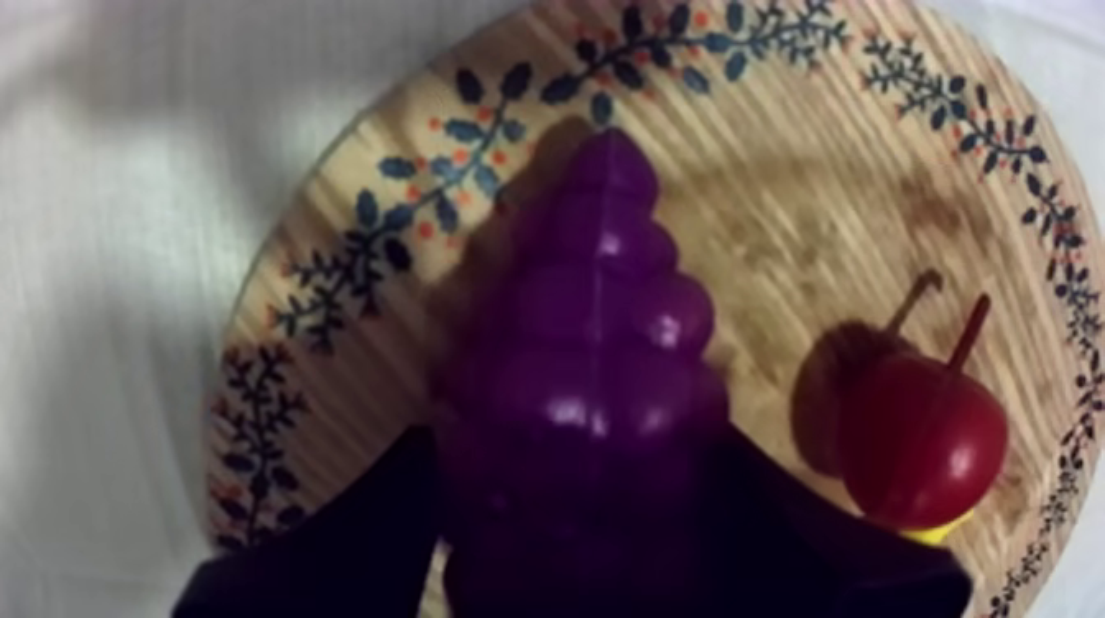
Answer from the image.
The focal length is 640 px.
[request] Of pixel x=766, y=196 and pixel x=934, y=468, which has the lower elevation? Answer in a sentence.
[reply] Pixel x=766, y=196 is lower.
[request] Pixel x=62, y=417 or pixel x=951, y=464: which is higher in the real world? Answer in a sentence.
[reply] Pixel x=951, y=464 is higher.
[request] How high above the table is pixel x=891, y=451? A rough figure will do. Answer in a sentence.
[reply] Its height is 3 cm.
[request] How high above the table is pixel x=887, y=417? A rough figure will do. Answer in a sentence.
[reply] Its height is 3 cm.
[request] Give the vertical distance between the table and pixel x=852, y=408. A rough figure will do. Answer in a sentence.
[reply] Its height is 2 cm.
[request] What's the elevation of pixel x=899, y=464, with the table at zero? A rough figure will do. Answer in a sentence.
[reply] Its height is 4 cm.
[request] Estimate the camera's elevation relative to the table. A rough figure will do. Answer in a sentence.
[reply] The camera is at 15 cm.
